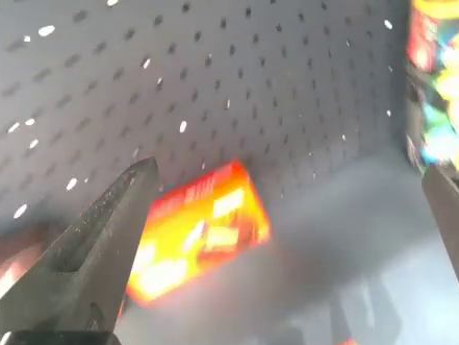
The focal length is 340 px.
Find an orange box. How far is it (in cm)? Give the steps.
Pixel: (208, 222)
Endpoints: (167, 193), (207, 270)
Apparent span = sqrt((207 - 167)^2 + (270 - 193)^2) = 87 px
Physical span: about 10.1 cm
Depth = focal length * physical span / apparent span = 340 * 10.1 / 87 = 39.5 cm
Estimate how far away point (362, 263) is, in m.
0.36
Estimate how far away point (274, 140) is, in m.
0.40
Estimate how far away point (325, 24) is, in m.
0.34
